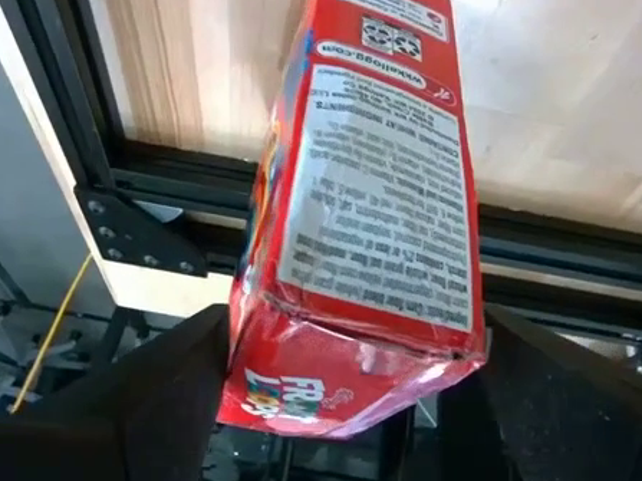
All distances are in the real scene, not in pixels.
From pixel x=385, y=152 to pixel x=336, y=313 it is 38 millimeters.
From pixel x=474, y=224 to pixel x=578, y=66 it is 103 millimeters.
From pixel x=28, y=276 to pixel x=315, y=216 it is 2574 millimeters.
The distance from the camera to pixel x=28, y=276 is 2225 millimeters.
